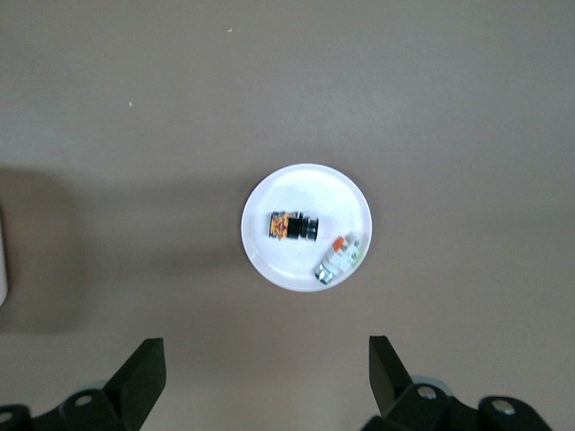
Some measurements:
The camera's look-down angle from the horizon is 79°.
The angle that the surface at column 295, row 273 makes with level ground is 17°.
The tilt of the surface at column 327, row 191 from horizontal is 4°.
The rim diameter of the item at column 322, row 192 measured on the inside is 176 mm.
